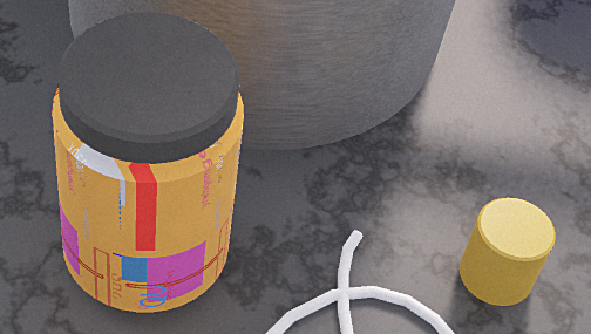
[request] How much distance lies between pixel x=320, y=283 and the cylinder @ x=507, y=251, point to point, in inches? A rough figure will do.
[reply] 3 inches
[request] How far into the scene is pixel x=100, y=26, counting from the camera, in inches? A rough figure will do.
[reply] 15 inches
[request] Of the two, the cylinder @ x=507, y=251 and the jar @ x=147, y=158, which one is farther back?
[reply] the cylinder
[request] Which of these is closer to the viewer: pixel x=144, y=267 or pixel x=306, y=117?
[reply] pixel x=144, y=267
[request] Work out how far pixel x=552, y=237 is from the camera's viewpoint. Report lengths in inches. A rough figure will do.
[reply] 18 inches
